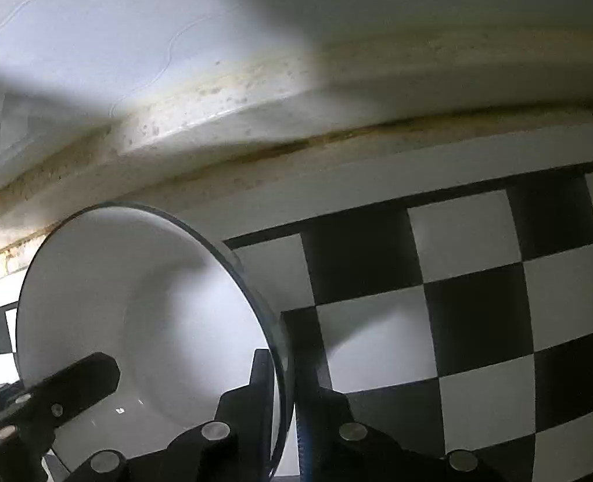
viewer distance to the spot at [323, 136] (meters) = 0.14
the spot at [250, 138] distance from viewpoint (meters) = 0.13
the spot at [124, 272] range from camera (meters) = 0.12
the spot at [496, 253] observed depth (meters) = 0.12
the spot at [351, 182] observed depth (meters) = 0.13
